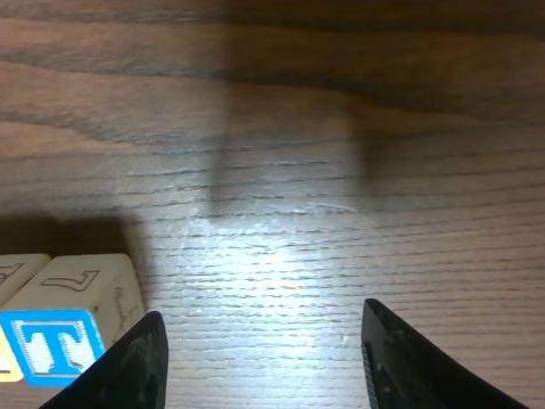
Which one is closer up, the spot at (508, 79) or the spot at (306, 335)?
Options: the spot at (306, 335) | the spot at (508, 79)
the spot at (508, 79)
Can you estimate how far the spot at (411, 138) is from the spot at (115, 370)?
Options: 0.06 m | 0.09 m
0.09 m
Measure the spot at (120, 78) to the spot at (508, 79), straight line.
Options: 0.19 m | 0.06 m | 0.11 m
0.11 m
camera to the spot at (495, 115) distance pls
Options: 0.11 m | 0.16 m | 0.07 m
0.11 m
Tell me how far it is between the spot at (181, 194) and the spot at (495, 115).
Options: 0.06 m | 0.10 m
0.10 m
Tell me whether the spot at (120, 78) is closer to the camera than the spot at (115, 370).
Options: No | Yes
No
